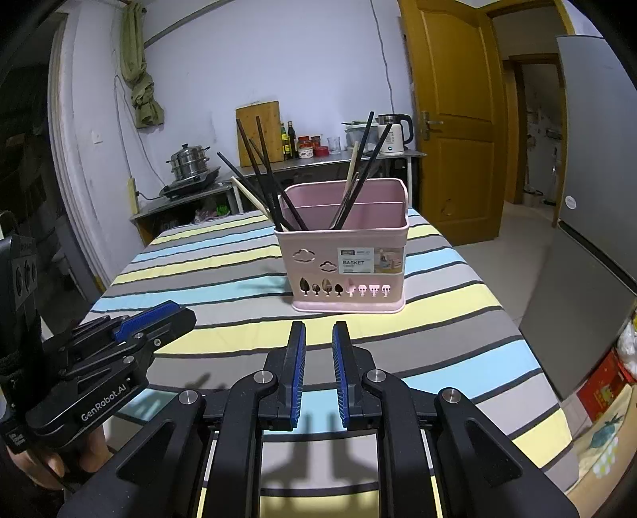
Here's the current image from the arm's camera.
Question: Which is at less depth: point column 243, row 281 or the pink utensil basket at column 287, row 243?
Answer: pink utensil basket at column 287, row 243

Question: Which is at less depth: point column 416, row 195 or the striped table at column 457, row 318?
Answer: striped table at column 457, row 318

Question: Which is at less depth: point column 280, row 122 or point column 199, row 244?
Answer: point column 199, row 244

Question: Which is at less depth: point column 282, row 401 or point column 403, row 177?
Answer: point column 282, row 401

Question: Can you measure the pink utensil basket at column 287, row 243 to point column 416, row 195 (inches)? A rough figure will do. Just the number.
Answer: 58

Question: How far is point column 173, row 136 from me, looking through this camera (inches)? A rough figure will do. Just the number.
Answer: 56

Question: Estimate the distance that separates point column 280, row 122 and the striped table at column 457, row 318. Give it in inches. A rough figure will do. Just the number.
Answer: 63

